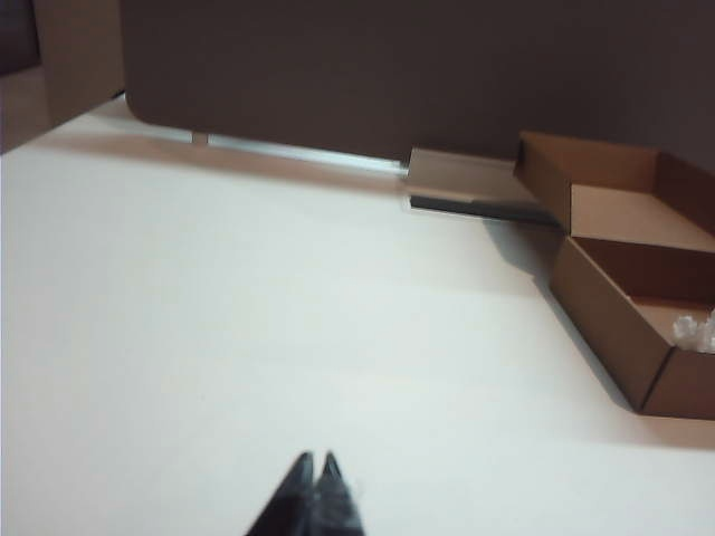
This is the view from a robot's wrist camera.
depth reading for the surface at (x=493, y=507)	0.292 meters.
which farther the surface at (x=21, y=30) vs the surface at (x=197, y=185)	The surface at (x=21, y=30).
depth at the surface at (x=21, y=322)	0.369 meters.
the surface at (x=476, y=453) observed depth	0.324 meters.
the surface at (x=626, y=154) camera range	0.678 meters.
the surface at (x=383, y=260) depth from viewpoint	0.534 meters.
